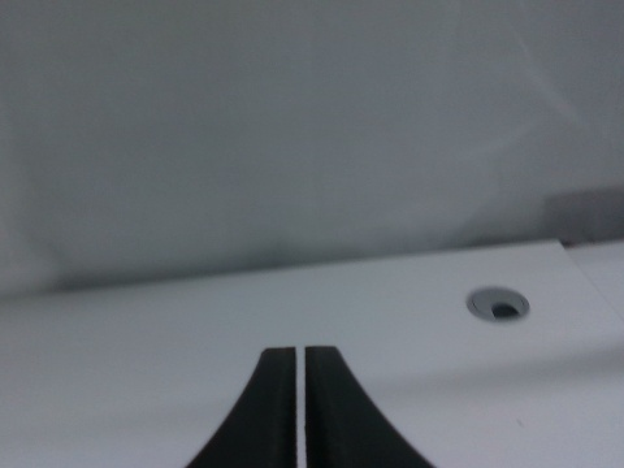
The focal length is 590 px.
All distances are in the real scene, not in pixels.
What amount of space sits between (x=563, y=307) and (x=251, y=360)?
29.9 centimetres

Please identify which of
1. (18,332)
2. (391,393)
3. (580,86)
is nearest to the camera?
(391,393)

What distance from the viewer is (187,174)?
0.613 metres

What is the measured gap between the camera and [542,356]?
517 mm

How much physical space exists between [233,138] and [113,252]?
19.0 cm

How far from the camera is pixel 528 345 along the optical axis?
0.532m

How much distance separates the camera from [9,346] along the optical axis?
1.884 ft

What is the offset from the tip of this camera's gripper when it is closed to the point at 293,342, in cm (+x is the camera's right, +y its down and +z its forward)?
(-1.7, 6.9, 43.3)

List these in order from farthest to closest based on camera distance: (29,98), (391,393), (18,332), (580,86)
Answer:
(580,86), (18,332), (29,98), (391,393)

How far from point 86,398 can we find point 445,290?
36.0cm

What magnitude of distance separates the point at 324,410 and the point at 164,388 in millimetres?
452

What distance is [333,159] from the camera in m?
0.631

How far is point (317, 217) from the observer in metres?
0.660

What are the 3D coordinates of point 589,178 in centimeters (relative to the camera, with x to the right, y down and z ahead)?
(32.0, -6.4, 70.7)

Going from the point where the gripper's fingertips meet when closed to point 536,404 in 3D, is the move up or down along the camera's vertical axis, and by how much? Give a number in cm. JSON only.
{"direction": "down", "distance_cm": 10.0}

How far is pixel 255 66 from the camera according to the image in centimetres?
57.0

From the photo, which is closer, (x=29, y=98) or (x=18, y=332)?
(x=29, y=98)

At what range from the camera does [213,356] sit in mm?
541

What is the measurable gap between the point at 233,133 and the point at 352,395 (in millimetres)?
527

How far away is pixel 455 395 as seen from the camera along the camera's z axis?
48.2cm

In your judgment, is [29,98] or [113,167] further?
[113,167]

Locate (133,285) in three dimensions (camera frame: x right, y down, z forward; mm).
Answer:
(-205, 59, 662)

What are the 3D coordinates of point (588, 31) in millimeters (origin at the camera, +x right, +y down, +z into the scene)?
(279, -205, 620)

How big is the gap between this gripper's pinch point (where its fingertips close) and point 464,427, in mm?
373

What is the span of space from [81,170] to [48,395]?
0.741 ft

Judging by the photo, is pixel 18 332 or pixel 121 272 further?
pixel 121 272

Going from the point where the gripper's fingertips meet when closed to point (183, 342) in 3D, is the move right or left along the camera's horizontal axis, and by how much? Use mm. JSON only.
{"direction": "left", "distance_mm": 123}
